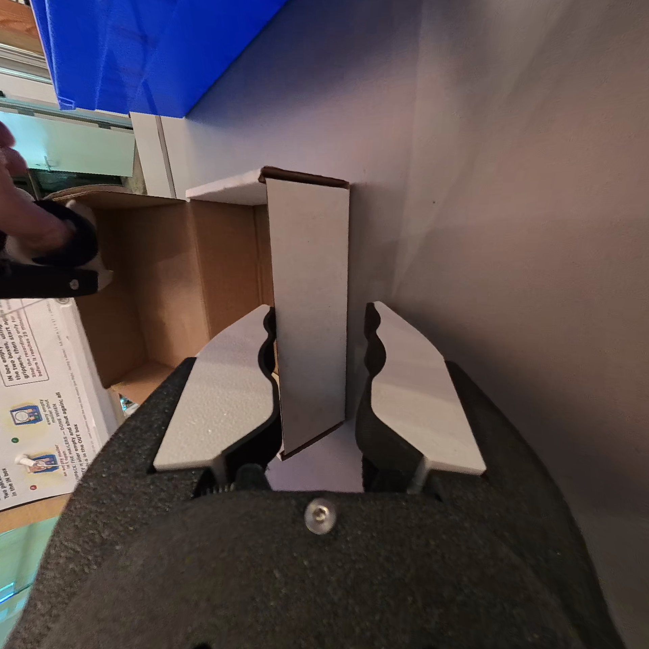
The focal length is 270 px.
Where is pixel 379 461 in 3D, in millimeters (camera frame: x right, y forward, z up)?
(15, 72, -36)

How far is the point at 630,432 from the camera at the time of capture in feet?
0.277

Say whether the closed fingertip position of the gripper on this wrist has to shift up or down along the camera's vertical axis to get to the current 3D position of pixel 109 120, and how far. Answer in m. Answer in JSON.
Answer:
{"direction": "up", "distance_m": 2.273}

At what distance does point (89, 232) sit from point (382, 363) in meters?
0.199

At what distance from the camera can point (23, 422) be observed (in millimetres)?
307

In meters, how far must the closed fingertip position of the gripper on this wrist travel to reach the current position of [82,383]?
0.336

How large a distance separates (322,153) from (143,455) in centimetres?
16.3

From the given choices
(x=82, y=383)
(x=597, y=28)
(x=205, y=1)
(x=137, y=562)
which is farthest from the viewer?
(x=82, y=383)

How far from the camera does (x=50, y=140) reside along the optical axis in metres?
3.081

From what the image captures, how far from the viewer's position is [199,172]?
0.971ft

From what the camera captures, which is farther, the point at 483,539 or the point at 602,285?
the point at 602,285

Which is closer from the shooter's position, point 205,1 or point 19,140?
point 205,1

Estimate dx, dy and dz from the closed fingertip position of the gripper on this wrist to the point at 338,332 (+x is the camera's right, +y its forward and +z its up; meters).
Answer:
(0.010, 0.019, -0.013)

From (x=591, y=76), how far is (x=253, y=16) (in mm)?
178

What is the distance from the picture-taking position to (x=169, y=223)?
19.8cm

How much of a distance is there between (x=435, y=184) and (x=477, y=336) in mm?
65

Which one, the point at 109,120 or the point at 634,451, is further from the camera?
the point at 109,120

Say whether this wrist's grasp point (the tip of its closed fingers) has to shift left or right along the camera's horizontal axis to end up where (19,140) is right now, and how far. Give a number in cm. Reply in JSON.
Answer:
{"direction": "left", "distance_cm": 332.6}

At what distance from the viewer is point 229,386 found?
8.0 cm

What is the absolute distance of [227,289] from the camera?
0.714 ft

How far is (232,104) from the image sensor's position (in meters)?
0.216

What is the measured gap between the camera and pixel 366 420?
7.5 cm

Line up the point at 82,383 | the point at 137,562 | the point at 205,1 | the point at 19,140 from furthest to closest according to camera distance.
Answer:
1. the point at 19,140
2. the point at 82,383
3. the point at 205,1
4. the point at 137,562

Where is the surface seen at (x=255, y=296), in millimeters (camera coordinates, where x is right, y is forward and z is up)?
(-59, 232, 24)

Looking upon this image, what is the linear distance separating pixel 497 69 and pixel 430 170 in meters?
0.033

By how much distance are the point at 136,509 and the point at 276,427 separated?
0.032m

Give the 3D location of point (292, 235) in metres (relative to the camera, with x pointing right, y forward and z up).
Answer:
(-0.015, 0.125, 0.041)
